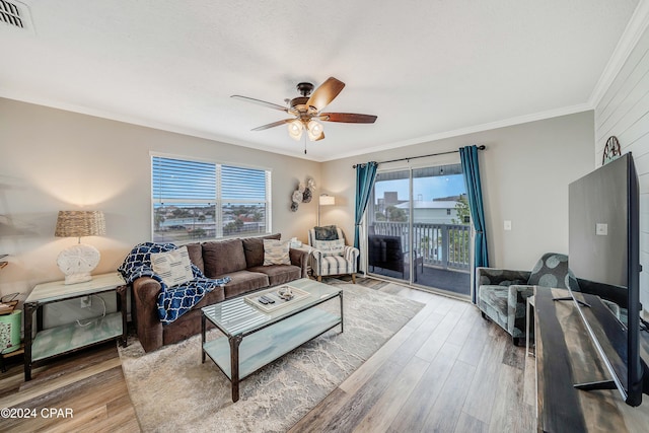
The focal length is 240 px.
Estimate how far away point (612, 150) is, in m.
2.066
